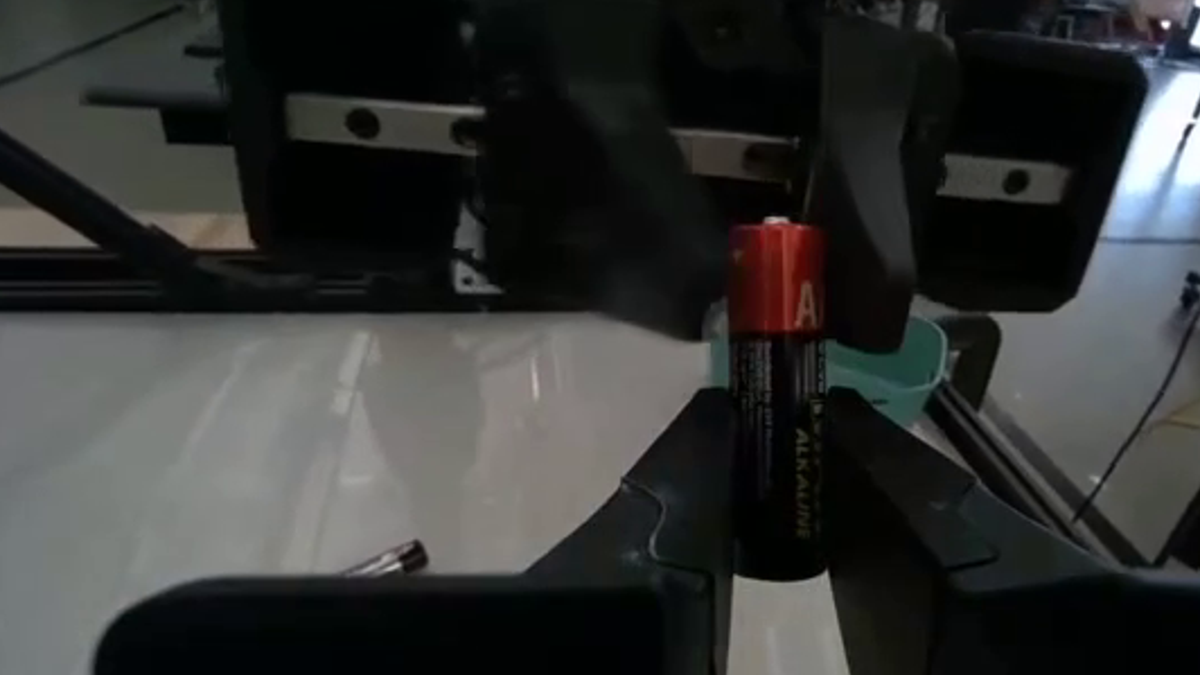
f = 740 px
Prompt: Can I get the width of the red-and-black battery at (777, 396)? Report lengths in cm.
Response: Around 1.1 cm

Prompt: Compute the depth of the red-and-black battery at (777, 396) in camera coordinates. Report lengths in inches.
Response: Around 3.6 in

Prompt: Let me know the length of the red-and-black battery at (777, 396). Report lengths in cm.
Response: Around 4.6 cm

